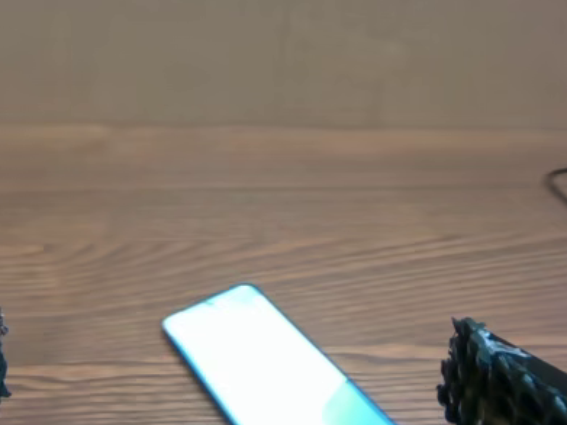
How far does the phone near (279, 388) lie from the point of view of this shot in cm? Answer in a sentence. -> The z-distance from the camera to the phone near (279, 388) is 27.7 cm.
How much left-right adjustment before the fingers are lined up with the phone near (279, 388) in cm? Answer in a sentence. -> The sideways correction needed to align the end effector with the phone near (279, 388) is 2.9 cm to the right.
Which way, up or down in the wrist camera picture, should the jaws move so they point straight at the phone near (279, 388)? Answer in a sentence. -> In the wrist camera image, pointing straight at the phone near (279, 388) requires the gripper to move down.
